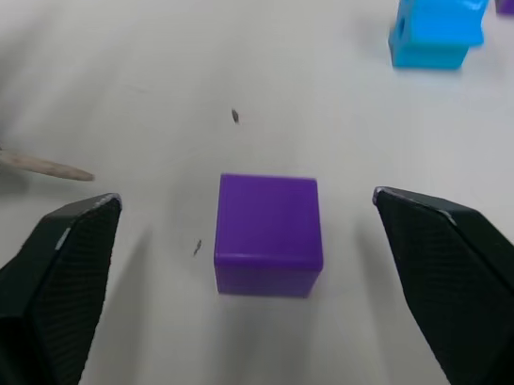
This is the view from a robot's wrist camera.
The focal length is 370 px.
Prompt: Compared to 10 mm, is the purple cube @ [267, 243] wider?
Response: Yes.

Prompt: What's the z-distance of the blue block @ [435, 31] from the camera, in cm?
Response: 15.5

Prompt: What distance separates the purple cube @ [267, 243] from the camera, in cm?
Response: 9.5

